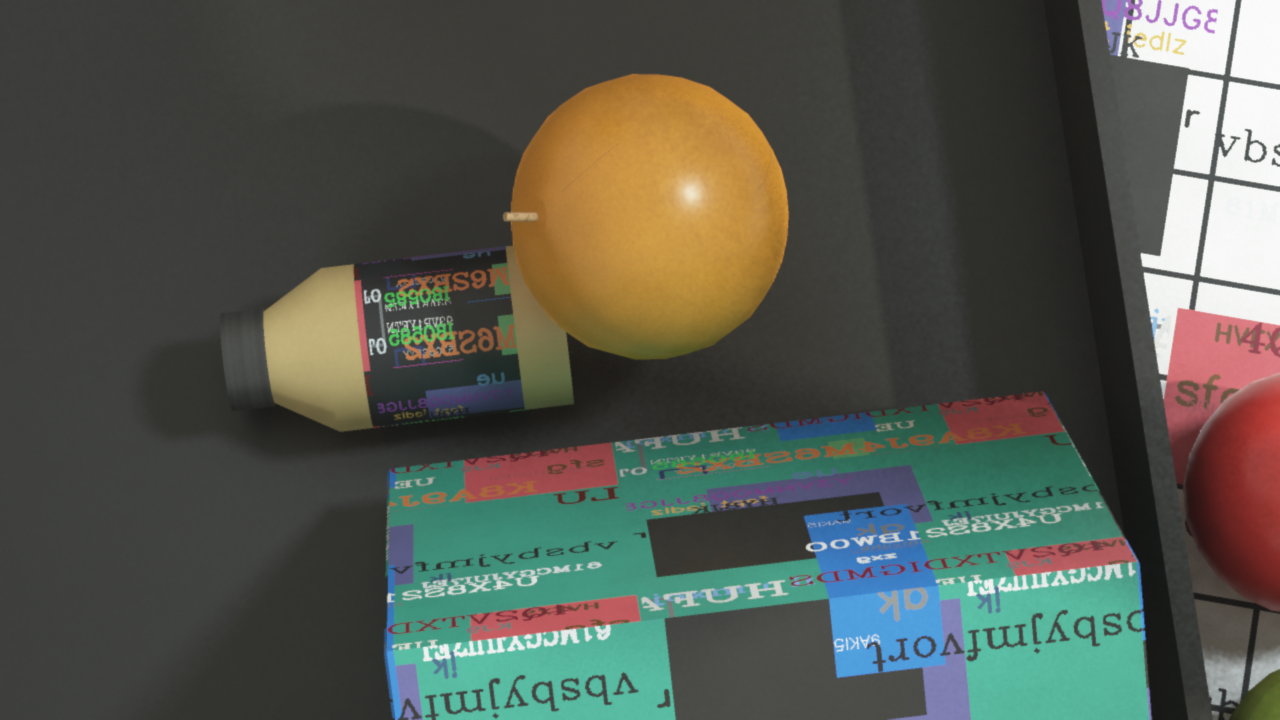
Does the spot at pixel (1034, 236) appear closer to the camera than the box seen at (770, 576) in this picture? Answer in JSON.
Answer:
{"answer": false}
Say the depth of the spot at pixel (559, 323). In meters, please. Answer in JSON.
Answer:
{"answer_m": 1.16}
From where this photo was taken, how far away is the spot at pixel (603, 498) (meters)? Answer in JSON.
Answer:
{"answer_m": 1.15}
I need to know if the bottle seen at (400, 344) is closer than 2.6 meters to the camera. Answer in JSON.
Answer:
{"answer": true}
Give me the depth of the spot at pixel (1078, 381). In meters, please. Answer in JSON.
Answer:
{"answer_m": 1.24}
